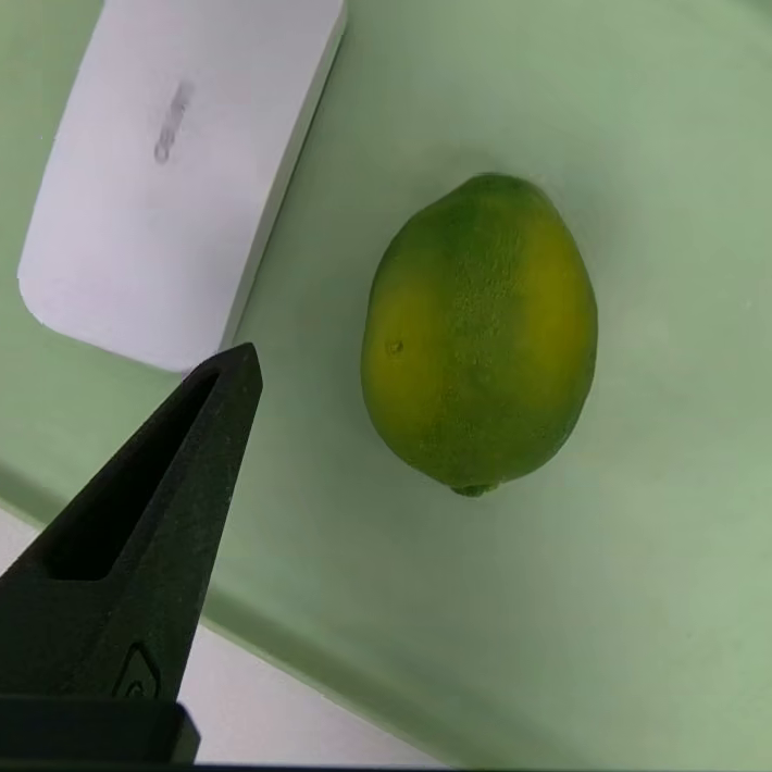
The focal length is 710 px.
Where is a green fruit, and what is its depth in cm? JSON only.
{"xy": [480, 338], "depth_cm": 16.5}
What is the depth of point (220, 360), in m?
0.111
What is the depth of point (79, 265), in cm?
19.5
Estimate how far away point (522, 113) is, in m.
0.228
